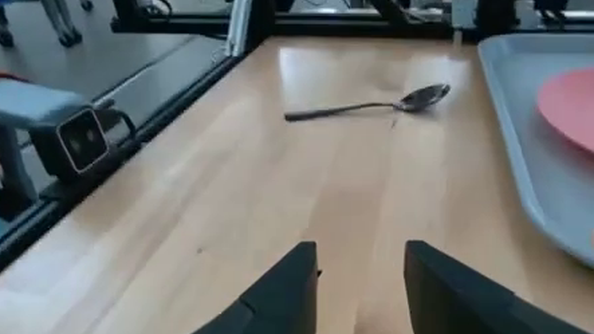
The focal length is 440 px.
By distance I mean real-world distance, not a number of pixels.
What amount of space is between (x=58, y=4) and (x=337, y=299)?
12.427 ft

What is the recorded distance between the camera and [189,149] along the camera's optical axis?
41.0cm

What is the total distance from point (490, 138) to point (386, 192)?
0.127 m

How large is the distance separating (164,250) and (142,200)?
0.220 ft

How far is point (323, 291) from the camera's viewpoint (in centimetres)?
25.1

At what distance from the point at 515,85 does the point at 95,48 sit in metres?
3.439

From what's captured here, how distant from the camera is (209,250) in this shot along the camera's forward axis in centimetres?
29.0

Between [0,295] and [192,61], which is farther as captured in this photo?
[192,61]

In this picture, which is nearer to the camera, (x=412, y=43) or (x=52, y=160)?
(x=52, y=160)

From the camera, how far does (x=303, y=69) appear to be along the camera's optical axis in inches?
22.31

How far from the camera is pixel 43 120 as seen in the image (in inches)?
13.71

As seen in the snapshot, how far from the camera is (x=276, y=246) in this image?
28.8 centimetres

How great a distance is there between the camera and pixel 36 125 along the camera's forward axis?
344 millimetres

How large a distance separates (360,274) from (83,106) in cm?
26.4

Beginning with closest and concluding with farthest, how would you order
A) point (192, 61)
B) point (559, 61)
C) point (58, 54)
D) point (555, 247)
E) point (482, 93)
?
1. point (555, 247)
2. point (482, 93)
3. point (559, 61)
4. point (192, 61)
5. point (58, 54)

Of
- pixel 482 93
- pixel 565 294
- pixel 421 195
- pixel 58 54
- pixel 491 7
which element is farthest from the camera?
pixel 58 54

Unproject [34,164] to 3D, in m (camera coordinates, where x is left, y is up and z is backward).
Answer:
(0.217, 0.002, -0.375)

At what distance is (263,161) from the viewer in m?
0.382

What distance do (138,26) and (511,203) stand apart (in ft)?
2.230

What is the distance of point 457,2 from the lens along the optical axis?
69.3 cm

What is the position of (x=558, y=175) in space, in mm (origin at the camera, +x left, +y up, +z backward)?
(-204, -6, -326)

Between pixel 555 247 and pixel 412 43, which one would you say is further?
pixel 412 43

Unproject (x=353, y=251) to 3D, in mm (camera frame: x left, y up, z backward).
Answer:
(-36, -54, -277)
